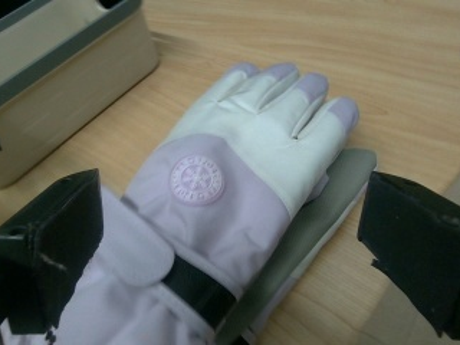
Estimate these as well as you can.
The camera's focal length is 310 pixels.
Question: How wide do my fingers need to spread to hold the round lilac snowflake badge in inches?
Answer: 1.1

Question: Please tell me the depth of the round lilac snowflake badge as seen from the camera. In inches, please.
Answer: 6.4

